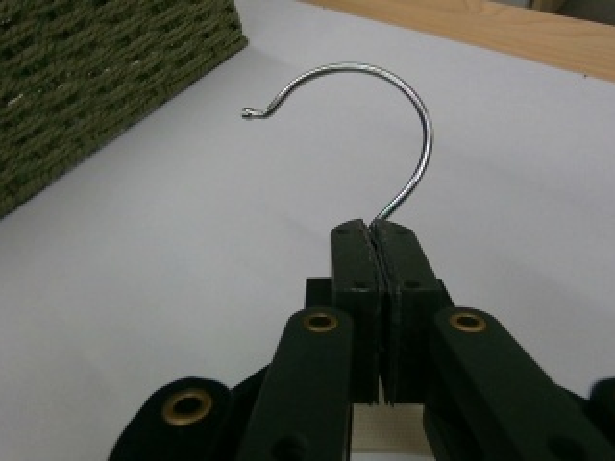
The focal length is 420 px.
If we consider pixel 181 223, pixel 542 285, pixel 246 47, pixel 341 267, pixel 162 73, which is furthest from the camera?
pixel 246 47

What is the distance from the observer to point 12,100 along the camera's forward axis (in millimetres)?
227

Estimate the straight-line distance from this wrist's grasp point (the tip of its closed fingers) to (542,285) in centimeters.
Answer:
9.5

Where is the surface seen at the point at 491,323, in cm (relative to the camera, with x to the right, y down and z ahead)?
(3.2, 1.6, 7.2)

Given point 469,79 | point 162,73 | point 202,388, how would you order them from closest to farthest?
point 202,388 < point 469,79 < point 162,73

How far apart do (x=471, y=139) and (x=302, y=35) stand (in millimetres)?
163

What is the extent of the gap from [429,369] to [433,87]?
210 millimetres

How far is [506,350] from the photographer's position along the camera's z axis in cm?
6.4

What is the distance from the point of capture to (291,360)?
64 mm

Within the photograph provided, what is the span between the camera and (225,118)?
26.8 cm

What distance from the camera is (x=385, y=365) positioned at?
85 mm

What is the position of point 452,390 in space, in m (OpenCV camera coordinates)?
(0.023, 0.025, 0.064)

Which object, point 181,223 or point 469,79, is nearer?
point 181,223

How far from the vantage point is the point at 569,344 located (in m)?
0.145

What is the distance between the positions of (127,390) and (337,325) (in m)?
0.134

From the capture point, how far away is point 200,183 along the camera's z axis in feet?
0.775

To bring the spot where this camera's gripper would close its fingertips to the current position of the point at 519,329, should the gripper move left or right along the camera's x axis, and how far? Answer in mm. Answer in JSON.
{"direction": "right", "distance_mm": 64}

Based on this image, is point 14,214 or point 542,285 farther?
point 14,214

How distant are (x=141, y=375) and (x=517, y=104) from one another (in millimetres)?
232

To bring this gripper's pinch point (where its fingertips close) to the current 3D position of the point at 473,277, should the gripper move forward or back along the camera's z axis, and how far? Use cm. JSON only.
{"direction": "forward", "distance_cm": 5.8}

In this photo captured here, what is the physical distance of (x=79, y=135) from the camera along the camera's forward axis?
0.258 m

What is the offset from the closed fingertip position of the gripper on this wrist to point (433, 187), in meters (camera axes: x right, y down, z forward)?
(0.046, -0.028, 0.091)

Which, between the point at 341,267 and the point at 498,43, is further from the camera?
the point at 498,43

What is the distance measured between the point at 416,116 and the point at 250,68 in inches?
5.07

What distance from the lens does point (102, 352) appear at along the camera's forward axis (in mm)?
185

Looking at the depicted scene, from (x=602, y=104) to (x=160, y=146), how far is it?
0.254m

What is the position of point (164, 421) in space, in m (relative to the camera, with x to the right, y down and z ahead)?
(-0.019, 0.025, 0.056)
